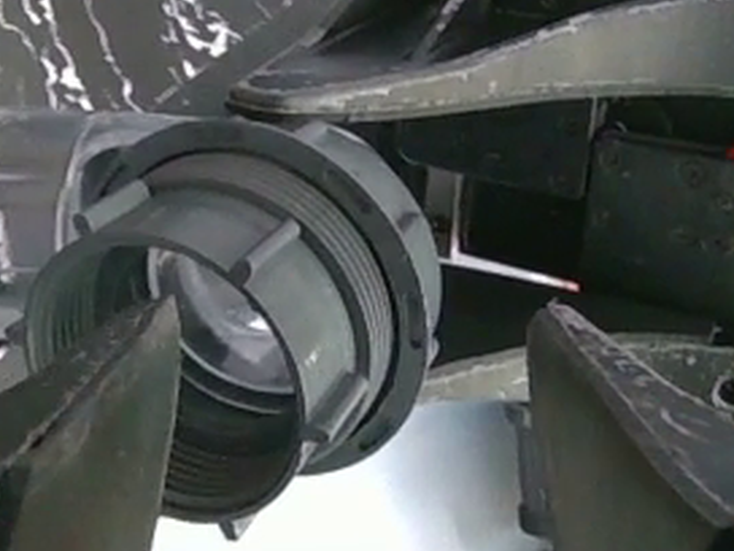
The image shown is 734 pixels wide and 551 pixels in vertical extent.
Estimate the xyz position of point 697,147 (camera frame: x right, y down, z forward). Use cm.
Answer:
(7.6, -3.0, 24.0)

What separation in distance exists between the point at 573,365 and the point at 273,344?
9.0cm

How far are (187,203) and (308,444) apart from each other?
1.69 inches

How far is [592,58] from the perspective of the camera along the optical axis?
0.20m

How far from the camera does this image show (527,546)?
864 millimetres

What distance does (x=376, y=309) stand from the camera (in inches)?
6.76

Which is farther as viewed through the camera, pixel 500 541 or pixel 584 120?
pixel 500 541

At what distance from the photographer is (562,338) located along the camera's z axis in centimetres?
12.6

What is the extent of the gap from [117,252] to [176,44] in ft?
1.25

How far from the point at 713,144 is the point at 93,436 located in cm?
18.0

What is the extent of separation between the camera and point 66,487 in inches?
3.74

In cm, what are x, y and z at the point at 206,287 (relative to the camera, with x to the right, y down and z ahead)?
(-2.9, 0.2, 19.0)

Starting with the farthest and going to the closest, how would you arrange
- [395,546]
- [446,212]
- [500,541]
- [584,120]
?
[500,541]
[395,546]
[446,212]
[584,120]

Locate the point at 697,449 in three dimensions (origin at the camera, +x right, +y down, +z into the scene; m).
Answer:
(0.028, 0.015, 0.091)

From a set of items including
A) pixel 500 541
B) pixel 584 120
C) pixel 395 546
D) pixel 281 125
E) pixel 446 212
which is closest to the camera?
pixel 281 125

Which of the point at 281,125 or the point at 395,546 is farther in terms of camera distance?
the point at 395,546

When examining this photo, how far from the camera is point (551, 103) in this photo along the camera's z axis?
243mm

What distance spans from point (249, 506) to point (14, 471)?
0.302 feet

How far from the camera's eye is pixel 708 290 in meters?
0.25

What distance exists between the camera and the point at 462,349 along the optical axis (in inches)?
9.19

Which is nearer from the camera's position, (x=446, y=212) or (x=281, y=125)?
(x=281, y=125)

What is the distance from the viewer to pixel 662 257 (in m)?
0.25

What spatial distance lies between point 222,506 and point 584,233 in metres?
0.12
